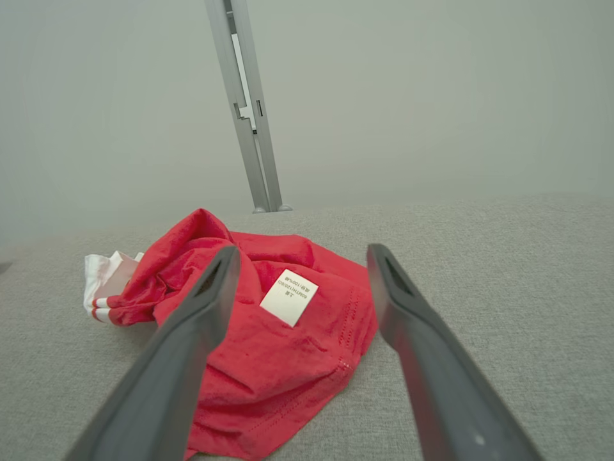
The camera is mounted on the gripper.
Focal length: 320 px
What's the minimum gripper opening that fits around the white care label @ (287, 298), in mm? 26
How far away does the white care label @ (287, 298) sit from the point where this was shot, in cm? 20.8
